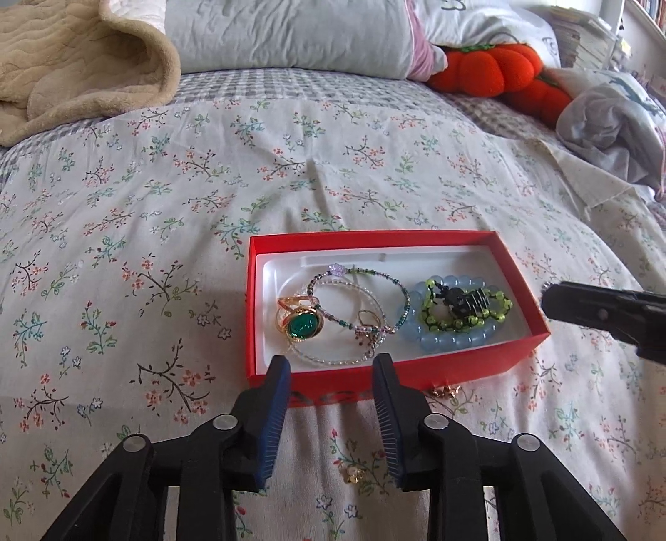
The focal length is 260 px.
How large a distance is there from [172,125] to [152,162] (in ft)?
0.199

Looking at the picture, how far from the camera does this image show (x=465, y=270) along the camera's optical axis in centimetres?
20.3

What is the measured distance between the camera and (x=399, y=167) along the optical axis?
1.278 feet

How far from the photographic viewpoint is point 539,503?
41 mm

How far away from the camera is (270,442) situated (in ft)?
0.242

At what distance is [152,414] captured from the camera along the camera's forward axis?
0.154 metres

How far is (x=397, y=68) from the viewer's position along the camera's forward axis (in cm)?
57.0

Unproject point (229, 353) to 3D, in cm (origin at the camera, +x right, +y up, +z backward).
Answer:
(-7.0, -4.9, -19.3)

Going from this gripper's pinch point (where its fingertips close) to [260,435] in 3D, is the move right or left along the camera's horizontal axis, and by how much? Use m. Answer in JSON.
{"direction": "left", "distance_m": 0.019}

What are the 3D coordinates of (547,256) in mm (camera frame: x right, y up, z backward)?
(247, 28, -291)

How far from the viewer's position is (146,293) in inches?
8.31

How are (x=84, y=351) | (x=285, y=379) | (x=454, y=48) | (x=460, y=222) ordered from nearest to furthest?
(x=285, y=379) → (x=84, y=351) → (x=460, y=222) → (x=454, y=48)

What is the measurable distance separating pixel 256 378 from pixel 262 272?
0.074 m

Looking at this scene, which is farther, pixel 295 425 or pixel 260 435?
pixel 295 425

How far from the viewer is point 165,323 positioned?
7.65 inches

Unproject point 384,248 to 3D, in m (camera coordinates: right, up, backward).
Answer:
(0.034, 0.022, -0.205)

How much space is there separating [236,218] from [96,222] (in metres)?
0.171

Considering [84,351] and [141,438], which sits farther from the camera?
[84,351]

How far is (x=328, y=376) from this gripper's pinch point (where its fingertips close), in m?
0.013

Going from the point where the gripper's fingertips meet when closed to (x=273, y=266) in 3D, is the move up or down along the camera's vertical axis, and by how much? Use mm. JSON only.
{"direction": "up", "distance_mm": 43}

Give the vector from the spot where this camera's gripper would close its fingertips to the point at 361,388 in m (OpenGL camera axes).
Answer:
(0.015, -0.024, -0.028)

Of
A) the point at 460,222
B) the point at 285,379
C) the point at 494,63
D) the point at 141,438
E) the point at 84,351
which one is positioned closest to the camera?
the point at 141,438

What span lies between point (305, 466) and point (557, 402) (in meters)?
0.199

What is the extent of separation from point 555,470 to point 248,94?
1.695ft

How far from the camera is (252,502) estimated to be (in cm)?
13.6

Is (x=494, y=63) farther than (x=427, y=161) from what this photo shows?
Yes

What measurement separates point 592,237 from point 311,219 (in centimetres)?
39.6
